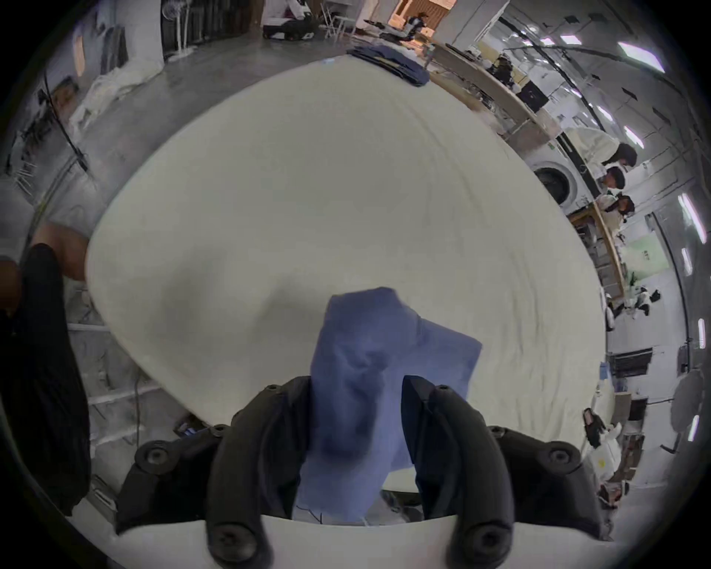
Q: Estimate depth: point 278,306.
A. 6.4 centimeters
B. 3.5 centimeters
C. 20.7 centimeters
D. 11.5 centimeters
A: C
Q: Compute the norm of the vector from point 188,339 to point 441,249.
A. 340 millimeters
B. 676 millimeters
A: A
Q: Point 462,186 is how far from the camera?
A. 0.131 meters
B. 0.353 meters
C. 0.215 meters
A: B
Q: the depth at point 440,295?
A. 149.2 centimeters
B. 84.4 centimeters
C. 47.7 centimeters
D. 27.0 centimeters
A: D
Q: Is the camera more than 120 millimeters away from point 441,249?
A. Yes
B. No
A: A
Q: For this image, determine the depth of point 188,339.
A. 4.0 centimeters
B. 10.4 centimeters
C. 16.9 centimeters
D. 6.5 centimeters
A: C
